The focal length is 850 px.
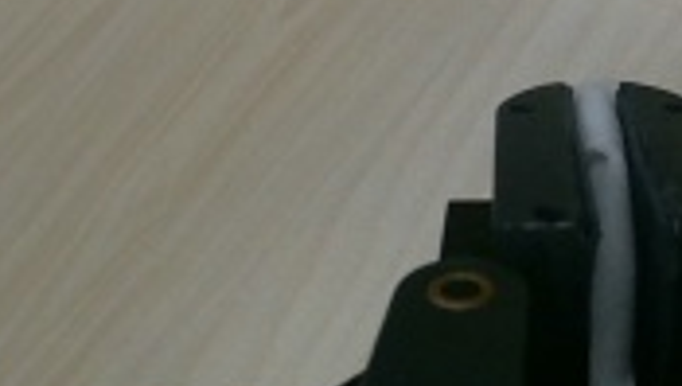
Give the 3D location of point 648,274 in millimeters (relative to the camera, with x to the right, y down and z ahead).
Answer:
(30, 8, 81)

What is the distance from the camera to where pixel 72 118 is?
32.2 centimetres

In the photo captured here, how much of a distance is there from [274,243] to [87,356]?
7.5 cm

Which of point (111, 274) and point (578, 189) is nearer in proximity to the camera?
point (578, 189)

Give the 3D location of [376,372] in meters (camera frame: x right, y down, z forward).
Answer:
(0.003, 0.013, 0.065)

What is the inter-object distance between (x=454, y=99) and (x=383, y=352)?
207 millimetres

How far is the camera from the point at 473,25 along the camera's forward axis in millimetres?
266

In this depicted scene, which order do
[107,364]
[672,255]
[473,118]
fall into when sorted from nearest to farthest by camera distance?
[672,255]
[473,118]
[107,364]

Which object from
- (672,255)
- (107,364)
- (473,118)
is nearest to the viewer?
(672,255)

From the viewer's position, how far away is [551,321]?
0.261 ft

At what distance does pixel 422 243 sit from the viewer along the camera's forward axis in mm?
268

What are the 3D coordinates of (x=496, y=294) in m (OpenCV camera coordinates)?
(0.013, 0.009, 0.071)

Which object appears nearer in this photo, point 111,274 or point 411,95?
point 411,95

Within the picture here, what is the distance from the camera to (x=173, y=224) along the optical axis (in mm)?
303

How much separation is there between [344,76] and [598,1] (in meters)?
0.086

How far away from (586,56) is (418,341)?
0.203 m

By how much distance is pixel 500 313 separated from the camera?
6.9 cm

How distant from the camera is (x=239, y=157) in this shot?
295 millimetres

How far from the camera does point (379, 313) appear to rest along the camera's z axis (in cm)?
27.2

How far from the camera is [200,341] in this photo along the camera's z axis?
0.296 m

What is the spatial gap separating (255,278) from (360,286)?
36mm

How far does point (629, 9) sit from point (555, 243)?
0.192 meters

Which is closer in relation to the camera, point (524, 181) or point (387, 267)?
point (524, 181)
